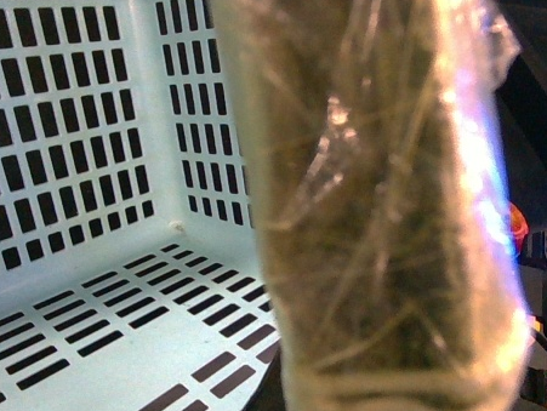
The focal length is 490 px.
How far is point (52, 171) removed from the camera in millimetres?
315

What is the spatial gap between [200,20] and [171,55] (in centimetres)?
3.6

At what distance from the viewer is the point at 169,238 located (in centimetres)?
38.0

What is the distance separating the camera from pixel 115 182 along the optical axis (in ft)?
1.126

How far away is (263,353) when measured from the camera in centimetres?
28.4

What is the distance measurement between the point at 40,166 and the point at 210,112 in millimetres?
112

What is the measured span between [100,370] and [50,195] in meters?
0.118

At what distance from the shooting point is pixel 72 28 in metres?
0.301

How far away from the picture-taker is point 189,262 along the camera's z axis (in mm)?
349

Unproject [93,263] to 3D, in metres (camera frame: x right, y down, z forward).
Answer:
(-0.126, 0.041, 0.348)

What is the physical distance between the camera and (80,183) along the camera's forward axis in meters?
0.329

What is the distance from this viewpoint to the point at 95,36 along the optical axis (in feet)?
1.024

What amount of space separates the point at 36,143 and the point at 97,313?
11.1 cm

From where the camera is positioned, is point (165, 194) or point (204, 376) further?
point (165, 194)

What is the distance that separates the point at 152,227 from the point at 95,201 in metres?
0.052

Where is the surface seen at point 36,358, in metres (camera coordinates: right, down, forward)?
(-0.136, 0.088, 0.288)

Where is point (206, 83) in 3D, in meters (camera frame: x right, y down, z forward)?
(-0.043, -0.080, 0.317)

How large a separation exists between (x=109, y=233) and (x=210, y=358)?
126 mm

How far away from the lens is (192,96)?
32.8 cm
